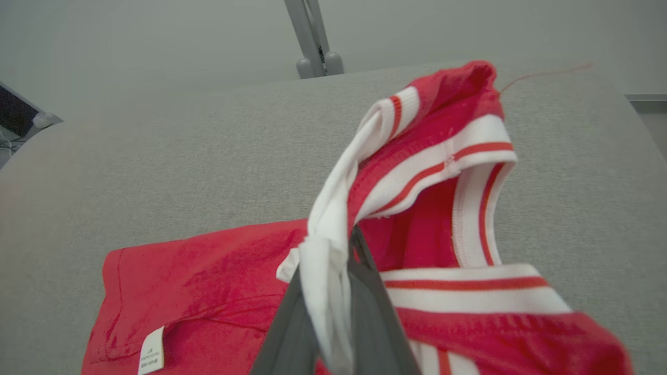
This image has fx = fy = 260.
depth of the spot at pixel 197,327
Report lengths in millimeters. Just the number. 208
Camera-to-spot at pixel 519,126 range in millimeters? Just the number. 260
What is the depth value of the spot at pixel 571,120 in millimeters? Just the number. 254
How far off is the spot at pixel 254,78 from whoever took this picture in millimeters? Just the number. 697
